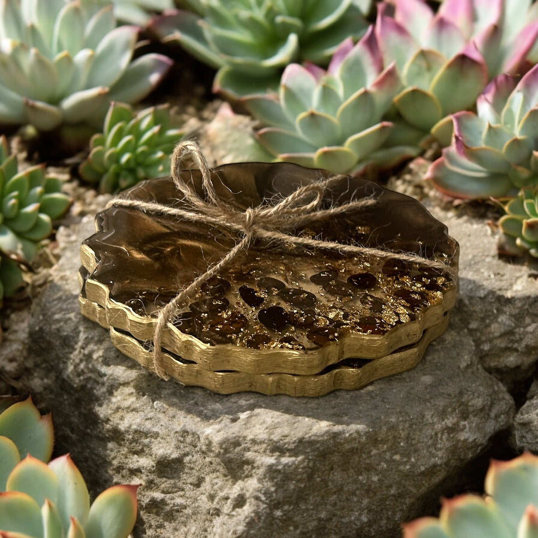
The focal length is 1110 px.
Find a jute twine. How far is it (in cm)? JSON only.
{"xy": [249, 226], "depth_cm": 32.1}
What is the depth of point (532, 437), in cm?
32.4
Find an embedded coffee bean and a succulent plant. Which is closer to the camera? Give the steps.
Embedded coffee bean: pixel (274, 318), depth ≈ 30.4 cm
Succulent plant: pixel (333, 111), depth ≈ 38.5 cm
Depths: 30.4 < 38.5
Closer: embedded coffee bean
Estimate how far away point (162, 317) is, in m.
0.30
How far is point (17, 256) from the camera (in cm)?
37.7
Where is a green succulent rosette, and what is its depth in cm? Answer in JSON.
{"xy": [130, 148], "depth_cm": 40.4}
